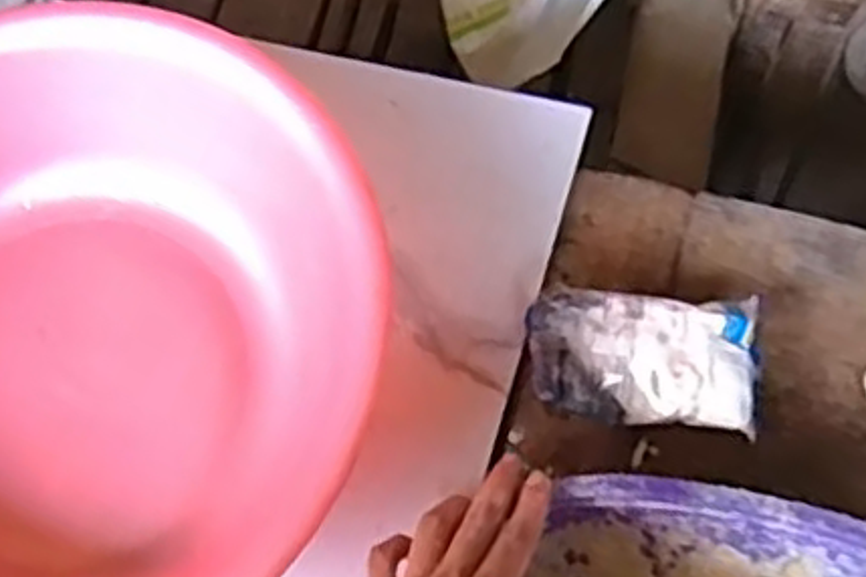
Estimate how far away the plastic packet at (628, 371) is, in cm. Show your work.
Edge pixels: (529, 352), (758, 368)
Real size: about 13.4 cm
Apparent size = sqrt((758 - 529)^2 + (368 - 352)^2) = 230 px
Focal length: about 1140 px
Distance = focal length * real size / apparent size = 1140 * 13.4 / 230 = 66.4 cm
